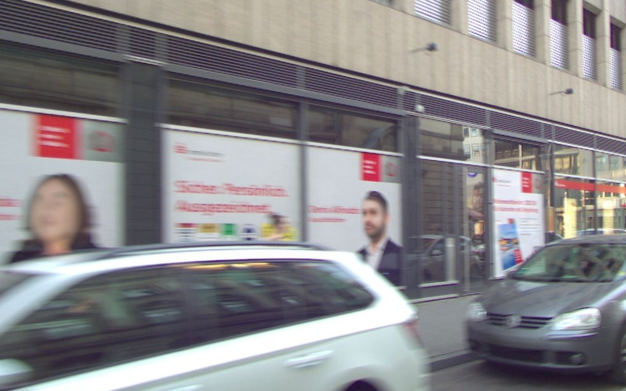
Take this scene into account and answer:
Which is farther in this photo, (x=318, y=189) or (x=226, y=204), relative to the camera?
(x=318, y=189)

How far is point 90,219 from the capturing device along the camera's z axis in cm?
689

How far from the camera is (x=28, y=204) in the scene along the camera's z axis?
650 centimetres

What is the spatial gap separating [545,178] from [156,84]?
32.0 feet

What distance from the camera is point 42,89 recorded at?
29.0ft

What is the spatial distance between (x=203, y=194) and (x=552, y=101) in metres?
9.76

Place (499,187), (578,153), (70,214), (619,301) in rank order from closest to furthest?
1. (619,301)
2. (70,214)
3. (499,187)
4. (578,153)

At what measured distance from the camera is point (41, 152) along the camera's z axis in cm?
662

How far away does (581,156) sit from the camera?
52.0ft

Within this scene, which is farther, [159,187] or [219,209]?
[219,209]

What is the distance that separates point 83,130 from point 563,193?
12.8m

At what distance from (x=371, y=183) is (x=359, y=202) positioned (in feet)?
1.48

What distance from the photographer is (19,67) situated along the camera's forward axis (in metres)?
7.58

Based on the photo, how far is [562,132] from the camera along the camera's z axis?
1393cm

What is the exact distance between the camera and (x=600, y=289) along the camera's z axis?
17.8 ft

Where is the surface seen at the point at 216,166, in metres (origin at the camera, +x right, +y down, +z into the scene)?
(-1.37, -0.40, 7.99)

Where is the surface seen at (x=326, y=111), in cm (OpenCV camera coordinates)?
(27, -153, 1058)

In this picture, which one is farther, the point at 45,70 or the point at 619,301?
the point at 45,70

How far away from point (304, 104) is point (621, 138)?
11116 mm

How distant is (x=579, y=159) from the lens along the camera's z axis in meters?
15.8

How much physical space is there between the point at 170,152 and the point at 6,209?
2062 millimetres

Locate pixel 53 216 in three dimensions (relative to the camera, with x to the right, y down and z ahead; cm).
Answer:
(-305, 25, 667)

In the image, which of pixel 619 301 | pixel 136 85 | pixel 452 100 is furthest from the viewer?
pixel 452 100
